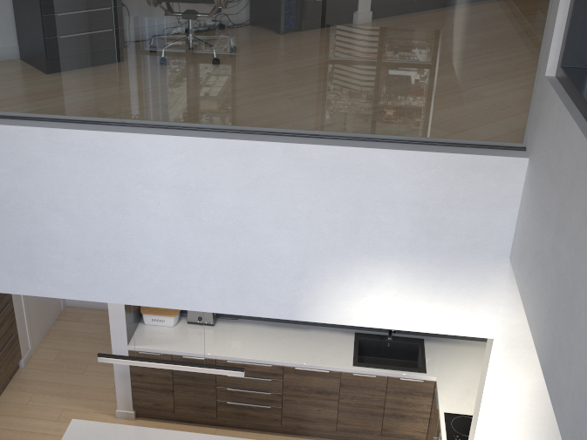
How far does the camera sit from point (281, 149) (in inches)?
153

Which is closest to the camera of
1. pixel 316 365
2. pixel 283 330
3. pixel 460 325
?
pixel 460 325

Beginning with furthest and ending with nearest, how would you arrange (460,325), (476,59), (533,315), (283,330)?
1. (283,330)
2. (460,325)
3. (476,59)
4. (533,315)

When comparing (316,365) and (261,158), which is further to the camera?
(316,365)

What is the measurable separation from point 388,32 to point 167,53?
1080 millimetres

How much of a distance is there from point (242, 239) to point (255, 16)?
1.15m

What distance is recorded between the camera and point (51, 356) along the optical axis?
7977 millimetres

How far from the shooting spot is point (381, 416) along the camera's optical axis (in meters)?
6.83

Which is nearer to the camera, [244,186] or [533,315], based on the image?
[533,315]

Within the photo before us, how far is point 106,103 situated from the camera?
3.98 metres

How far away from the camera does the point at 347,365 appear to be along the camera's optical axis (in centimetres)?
668

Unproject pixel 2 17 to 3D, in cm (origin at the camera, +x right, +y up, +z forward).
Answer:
(-146, 101, 383)

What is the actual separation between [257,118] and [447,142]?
95 cm

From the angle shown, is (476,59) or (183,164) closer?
(476,59)

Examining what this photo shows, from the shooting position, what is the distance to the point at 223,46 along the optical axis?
12.4 feet

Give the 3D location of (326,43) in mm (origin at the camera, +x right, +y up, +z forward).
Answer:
(155, 841, 3733)

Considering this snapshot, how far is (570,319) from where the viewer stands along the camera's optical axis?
112 inches

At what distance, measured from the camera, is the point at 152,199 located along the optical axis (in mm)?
4082

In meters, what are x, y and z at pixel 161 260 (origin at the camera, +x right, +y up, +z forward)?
(-0.73, -0.23, 4.24)

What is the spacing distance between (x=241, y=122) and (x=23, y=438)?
4.42m

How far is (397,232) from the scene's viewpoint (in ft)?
13.2

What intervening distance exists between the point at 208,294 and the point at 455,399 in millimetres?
2896

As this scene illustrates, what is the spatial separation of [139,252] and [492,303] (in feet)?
6.31
